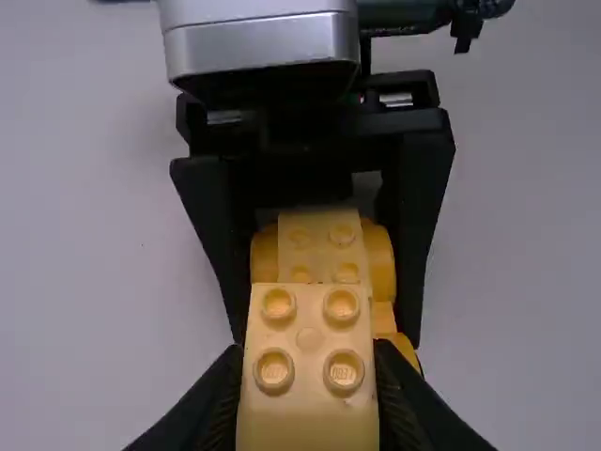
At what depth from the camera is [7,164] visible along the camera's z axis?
234 millimetres

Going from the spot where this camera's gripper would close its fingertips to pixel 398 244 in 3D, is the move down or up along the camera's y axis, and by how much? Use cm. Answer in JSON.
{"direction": "up", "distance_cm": 2.9}

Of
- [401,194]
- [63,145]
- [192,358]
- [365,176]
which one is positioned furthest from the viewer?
[63,145]

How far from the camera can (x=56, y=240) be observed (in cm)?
19.5

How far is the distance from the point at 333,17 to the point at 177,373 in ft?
0.461

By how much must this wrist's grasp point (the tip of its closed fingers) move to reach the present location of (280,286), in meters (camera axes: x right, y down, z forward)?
(-0.008, -0.019, 0.005)

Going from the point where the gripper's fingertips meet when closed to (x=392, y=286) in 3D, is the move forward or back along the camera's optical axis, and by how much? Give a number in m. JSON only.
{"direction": "forward", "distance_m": 0.041}

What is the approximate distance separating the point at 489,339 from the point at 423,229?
0.060 meters

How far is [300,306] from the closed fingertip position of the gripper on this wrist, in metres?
0.014

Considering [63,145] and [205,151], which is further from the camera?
[63,145]

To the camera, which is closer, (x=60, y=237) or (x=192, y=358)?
(x=192, y=358)

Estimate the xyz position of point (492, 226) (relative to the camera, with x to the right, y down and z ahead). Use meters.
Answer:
(0.094, -0.001, 0.186)

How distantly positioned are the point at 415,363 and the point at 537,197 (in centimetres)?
13.2

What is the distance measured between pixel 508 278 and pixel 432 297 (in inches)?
1.48

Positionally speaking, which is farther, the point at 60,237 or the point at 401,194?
the point at 60,237

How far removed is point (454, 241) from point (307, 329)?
0.382 ft

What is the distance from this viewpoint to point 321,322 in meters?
0.095

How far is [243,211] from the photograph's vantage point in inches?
6.05

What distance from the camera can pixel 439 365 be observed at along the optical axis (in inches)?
5.79

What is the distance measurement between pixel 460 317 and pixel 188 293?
12.3 cm

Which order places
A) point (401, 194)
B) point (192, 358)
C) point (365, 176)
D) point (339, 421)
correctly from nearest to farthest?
point (339, 421)
point (401, 194)
point (192, 358)
point (365, 176)

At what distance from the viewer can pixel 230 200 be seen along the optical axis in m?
0.134

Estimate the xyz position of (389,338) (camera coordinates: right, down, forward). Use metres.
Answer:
(0.028, 0.037, 0.125)

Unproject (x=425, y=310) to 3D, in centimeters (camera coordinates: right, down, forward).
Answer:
(5.2, 3.6, 16.1)

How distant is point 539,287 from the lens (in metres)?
0.165

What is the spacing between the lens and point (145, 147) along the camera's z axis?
237 mm

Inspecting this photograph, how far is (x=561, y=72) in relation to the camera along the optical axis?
26.5cm
